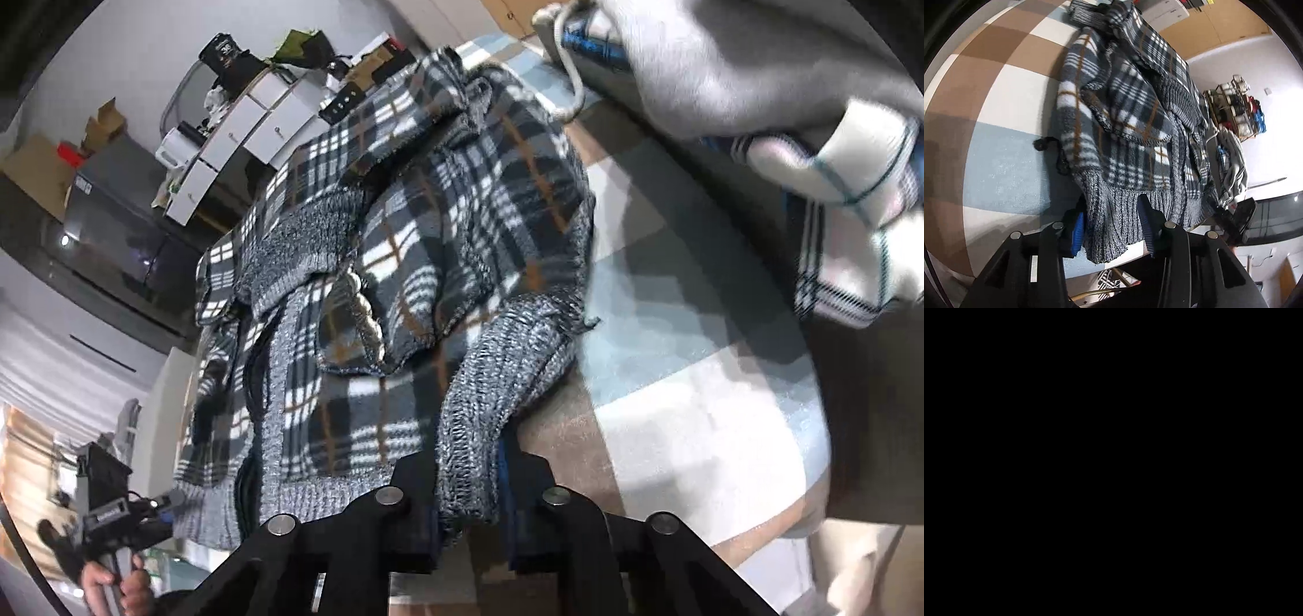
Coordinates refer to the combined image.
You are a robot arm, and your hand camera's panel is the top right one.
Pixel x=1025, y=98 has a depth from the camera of 4 inches.
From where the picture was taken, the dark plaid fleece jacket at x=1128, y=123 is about 5 inches away.
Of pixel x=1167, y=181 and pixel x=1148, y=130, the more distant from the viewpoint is pixel x=1167, y=181.
